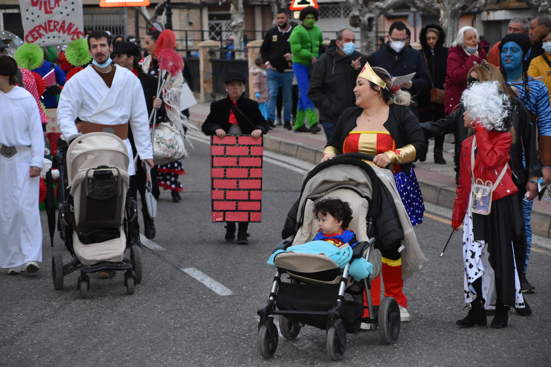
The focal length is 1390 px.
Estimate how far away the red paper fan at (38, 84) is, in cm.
1447.2
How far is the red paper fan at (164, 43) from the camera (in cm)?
1561.2
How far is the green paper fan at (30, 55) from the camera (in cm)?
1472.3
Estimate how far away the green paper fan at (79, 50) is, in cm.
1433.3
